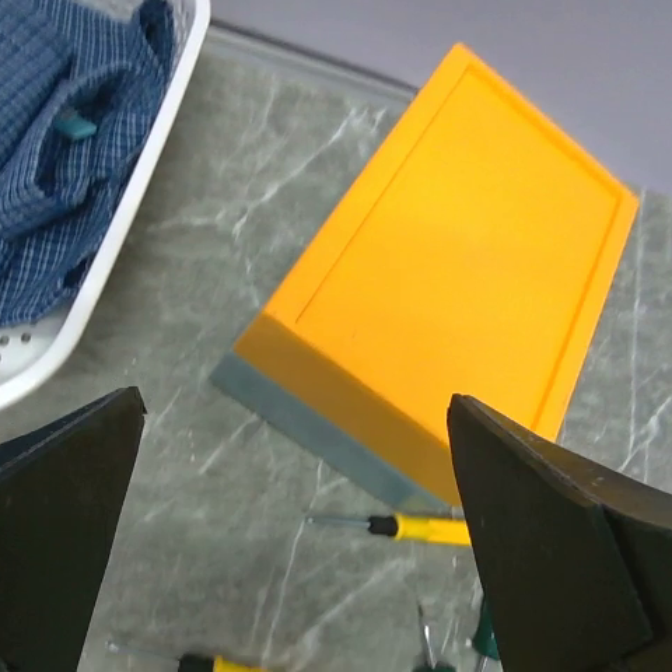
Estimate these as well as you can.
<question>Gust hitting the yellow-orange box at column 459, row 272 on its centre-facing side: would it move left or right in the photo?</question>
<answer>Right</answer>
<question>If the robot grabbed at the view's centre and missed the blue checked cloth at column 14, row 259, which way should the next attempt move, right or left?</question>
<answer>Left</answer>
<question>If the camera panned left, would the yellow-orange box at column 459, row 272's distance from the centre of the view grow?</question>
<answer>Yes</answer>
